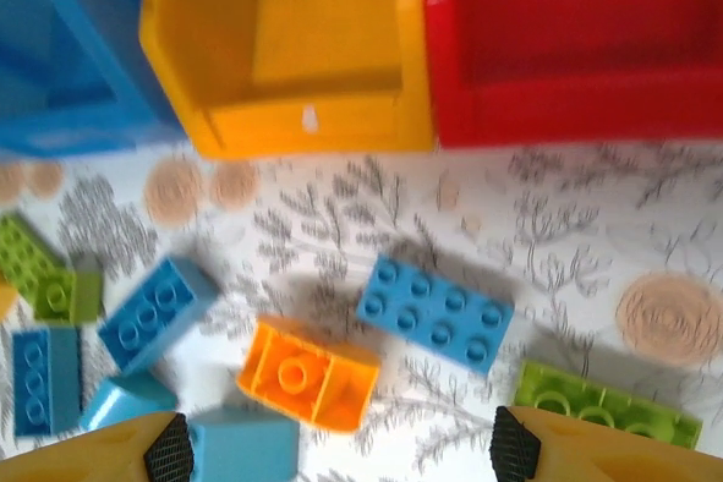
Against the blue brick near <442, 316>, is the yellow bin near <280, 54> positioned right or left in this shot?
left
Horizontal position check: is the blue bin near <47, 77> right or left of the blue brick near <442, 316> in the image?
left
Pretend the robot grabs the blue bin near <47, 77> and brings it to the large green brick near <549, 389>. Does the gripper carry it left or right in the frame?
right
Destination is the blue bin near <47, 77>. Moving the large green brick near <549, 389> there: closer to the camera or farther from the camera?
farther
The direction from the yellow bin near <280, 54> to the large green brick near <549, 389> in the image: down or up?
down
